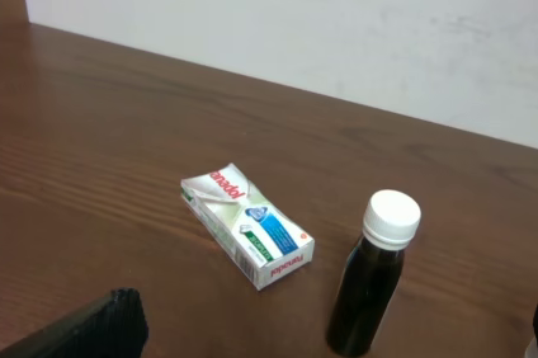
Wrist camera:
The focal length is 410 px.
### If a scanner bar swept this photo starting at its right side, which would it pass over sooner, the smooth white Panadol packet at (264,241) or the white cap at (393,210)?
The white cap

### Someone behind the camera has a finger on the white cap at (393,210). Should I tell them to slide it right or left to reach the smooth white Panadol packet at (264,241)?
Left

